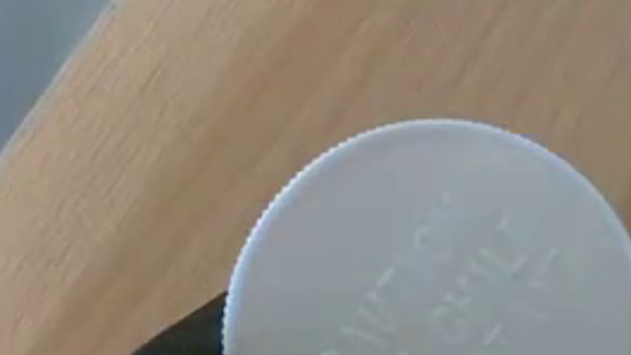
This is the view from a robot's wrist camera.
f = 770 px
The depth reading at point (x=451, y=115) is fourteen centimetres.
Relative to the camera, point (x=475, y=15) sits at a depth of fifteen centimetres.
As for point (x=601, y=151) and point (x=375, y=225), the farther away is point (x=601, y=151).
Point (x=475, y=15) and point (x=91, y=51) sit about eight centimetres from each other.
